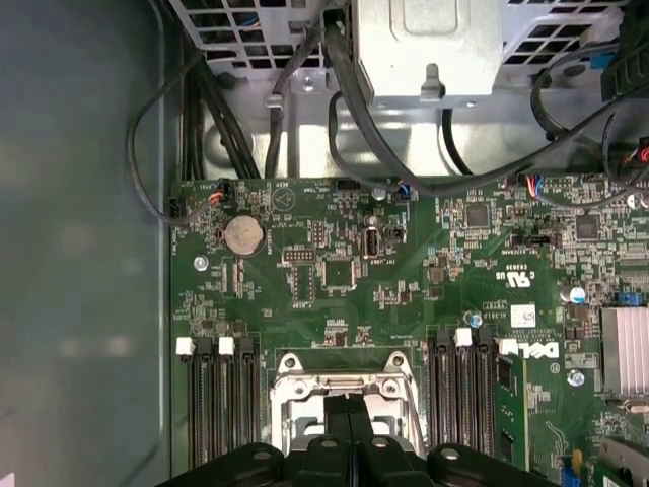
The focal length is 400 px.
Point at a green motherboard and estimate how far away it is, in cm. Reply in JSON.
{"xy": [490, 286], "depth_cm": 21.0}
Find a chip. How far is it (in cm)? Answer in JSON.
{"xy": [477, 212], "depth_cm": 21.2}
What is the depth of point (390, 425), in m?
0.200
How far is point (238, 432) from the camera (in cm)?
20.6
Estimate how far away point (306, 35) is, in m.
0.190
